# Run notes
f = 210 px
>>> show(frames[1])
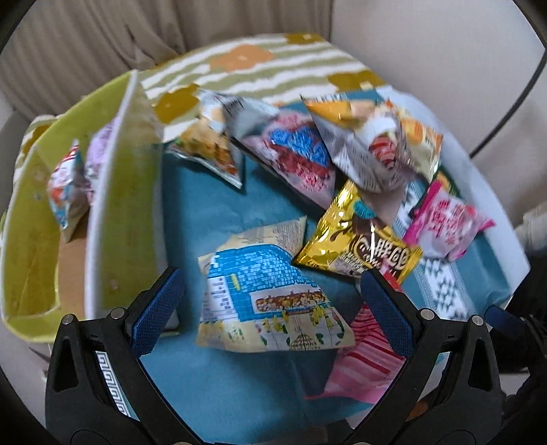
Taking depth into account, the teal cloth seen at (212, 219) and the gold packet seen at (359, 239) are 0.167 meters apart.
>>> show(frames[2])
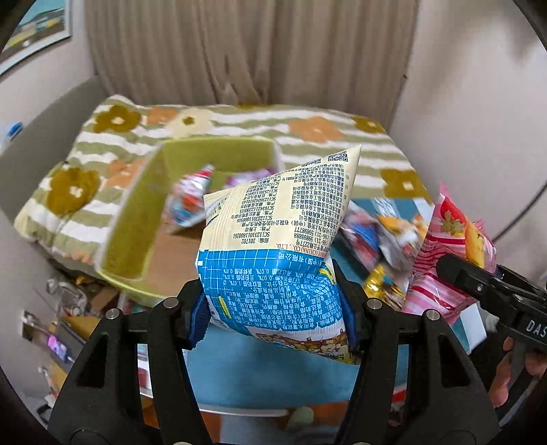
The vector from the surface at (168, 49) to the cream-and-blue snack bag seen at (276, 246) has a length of 1.524 meters.
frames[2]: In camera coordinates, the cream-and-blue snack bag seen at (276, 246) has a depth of 0.084 meters.
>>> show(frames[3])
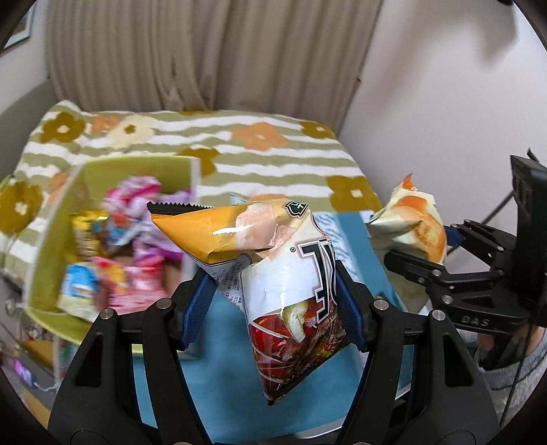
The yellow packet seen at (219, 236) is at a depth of 0.093 meters.
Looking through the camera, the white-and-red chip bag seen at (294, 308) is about 0.084 meters away.
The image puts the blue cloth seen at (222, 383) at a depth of 0.224 meters.
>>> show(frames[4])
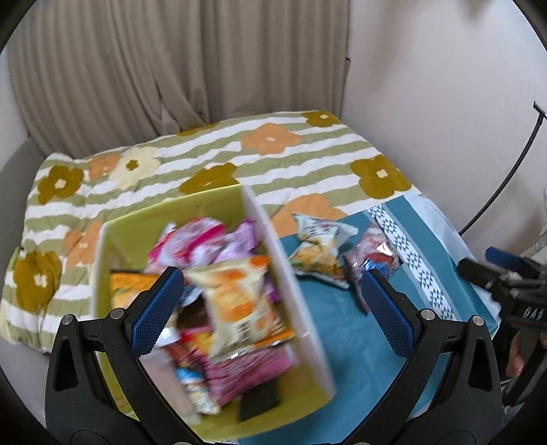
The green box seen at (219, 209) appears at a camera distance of 0.338 meters.
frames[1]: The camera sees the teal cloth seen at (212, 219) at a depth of 0.245 meters.
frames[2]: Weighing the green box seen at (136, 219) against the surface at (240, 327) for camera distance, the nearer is the surface at (240, 327).
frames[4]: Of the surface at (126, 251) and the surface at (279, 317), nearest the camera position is the surface at (279, 317).
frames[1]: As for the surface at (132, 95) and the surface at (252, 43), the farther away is the surface at (252, 43).
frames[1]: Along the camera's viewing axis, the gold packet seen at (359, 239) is 0.202 meters out.
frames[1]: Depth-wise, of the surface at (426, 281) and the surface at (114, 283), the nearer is the surface at (114, 283).
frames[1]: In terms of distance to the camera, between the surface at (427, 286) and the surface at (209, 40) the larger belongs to the surface at (209, 40).
